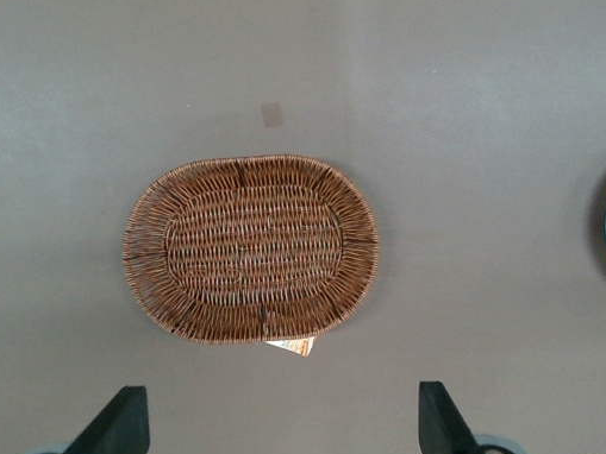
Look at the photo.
Say the depth of the point at [120, 24]. Measure in metres.
Answer: About 0.544 m from the camera.
is the camera less than 0.3 m away from the point at [100, 268]
Answer: nope
Give the depth of the point at [558, 57] relative to the camera. Measure in metres.
Answer: The point at [558, 57] sits about 0.548 m away.
Quick sanity check: the point at [233, 338] more than 1 m out from the camera?
Answer: nope
I need the actual distance from the point at [68, 278] to the point at [233, 338], not the on-screen one. Measure in metres.
Answer: They're about 0.224 m apart.
Where along the depth axis is the point at [520, 334], counting from the camera? Measure in metres.
Answer: 0.597 m, roughly.
